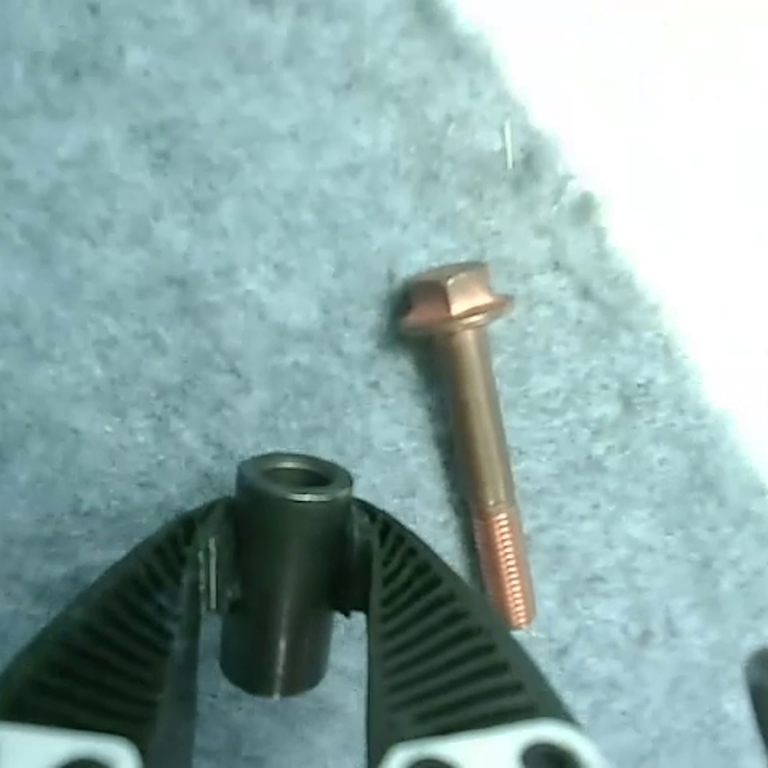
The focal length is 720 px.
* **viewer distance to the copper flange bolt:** 125 mm
